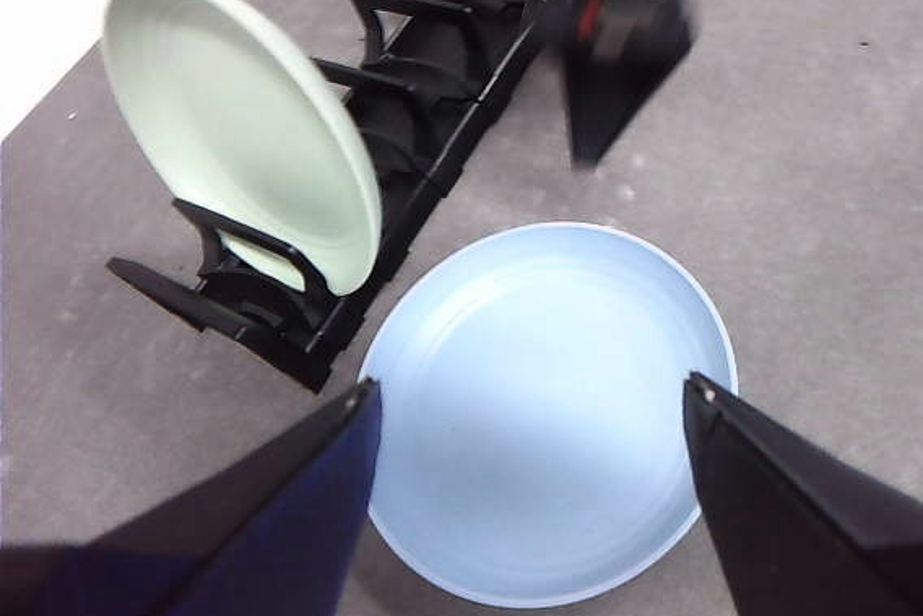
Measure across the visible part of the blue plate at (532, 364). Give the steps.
Actual span: about 19.5 cm
Edge pixels: (538, 225), (564, 601)
Span in pixels = sqrt((564 - 538)^2 + (601 - 225)^2) = 377 px
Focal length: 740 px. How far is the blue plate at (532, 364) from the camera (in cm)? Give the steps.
Depth = focal length * actual span / span in pixels = 740 * 19.5 / 377 = 38.3 cm
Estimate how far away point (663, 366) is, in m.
0.38
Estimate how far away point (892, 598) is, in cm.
7.1
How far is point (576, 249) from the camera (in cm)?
41.8
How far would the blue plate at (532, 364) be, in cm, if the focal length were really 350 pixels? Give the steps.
Depth = focal length * actual span / span in pixels = 350 * 19.5 / 377 = 18.1 cm
